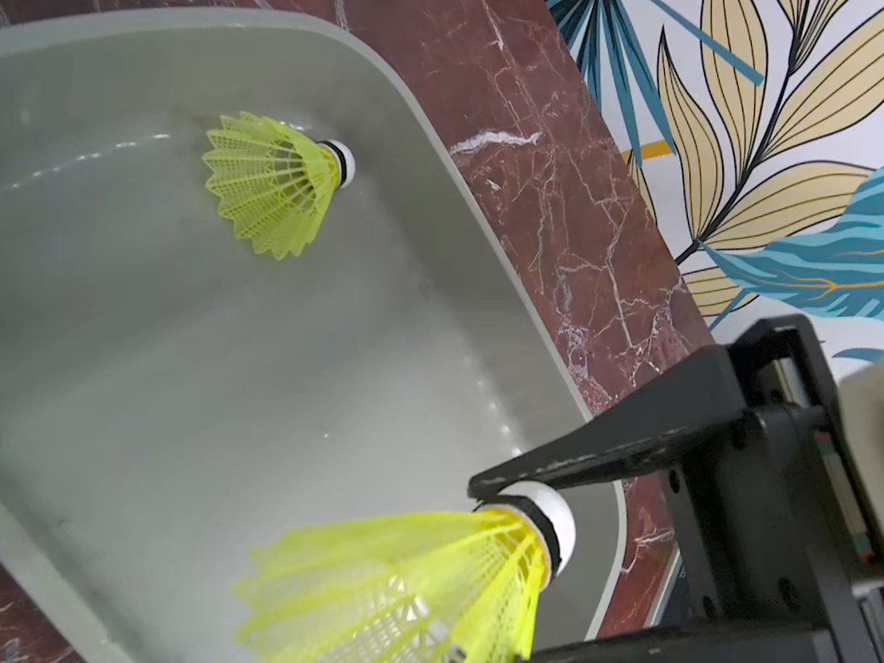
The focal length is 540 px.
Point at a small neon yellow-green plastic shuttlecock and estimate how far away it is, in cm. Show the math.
Position in the image: (280, 173)
Endpoints: (207, 165), (328, 208)
Apparent size = sqrt((328 - 207)^2 + (208 - 165)^2) = 128 px
Physical size ≈ 6.4 cm
Depth = focal length * physical size / apparent size = 540 * 6.4 / 128 = 27.0 cm
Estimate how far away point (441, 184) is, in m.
0.323
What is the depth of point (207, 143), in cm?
27.9
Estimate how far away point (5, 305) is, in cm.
21.4
